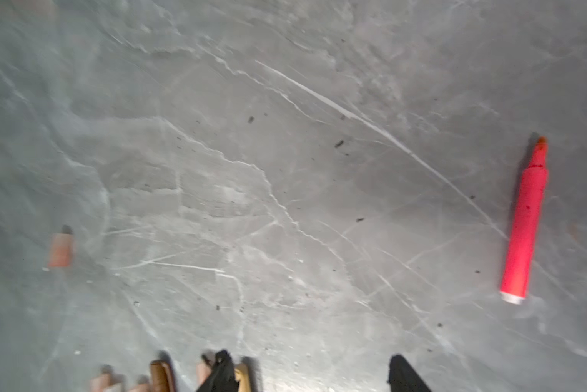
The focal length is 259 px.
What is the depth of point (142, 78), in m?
0.307
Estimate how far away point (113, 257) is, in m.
0.290
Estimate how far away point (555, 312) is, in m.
0.194
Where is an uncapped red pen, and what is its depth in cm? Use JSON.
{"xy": [524, 222], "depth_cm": 19.4}
